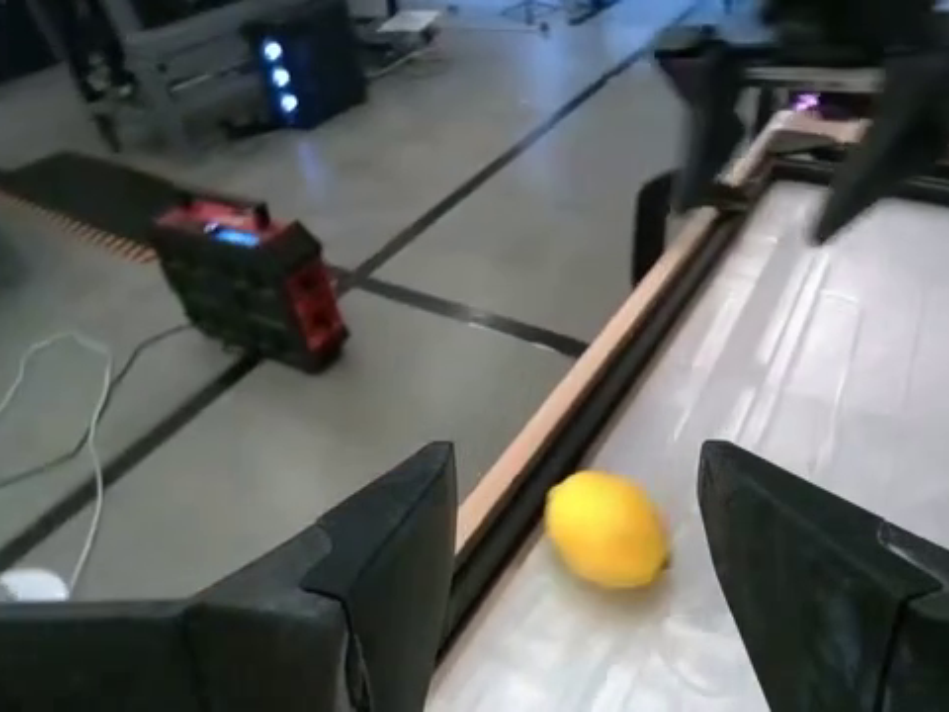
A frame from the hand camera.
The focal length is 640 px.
**Question:** What two moves in the plane perpendicular to the gripper's axis would put the TCP in line with the lemon at (605, 533)? Use a full sentence.
**Answer:** For the TCP to aim directly at the lemon at (605, 533), the required in-plane correction is 3.1 cm right and 12.6 cm down.

**Question:** Checking: how far is the lemon at (605, 533) from my camera right now? Use a full sentence.
**Answer:** The range from the camera to the lemon at (605, 533) is 30.7 cm.

